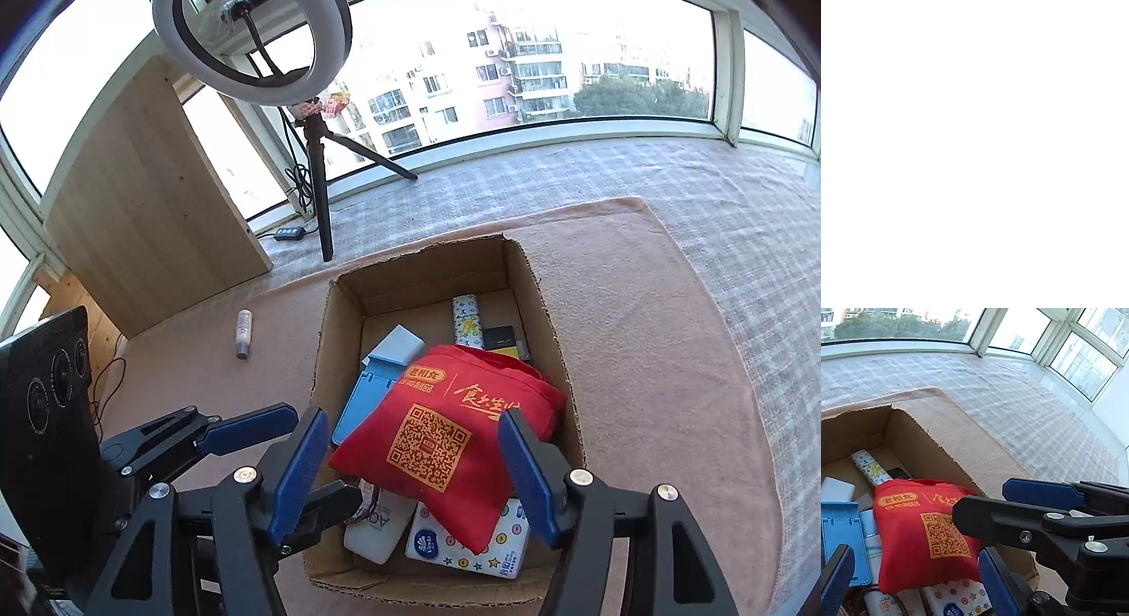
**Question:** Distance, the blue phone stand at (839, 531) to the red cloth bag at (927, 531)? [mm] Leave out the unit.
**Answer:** 80

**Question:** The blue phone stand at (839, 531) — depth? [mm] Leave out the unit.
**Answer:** 168

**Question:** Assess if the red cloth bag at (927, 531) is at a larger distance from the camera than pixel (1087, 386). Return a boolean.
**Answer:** false

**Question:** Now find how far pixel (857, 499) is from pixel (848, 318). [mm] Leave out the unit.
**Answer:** 446

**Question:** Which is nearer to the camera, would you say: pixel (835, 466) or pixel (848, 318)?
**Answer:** pixel (835, 466)

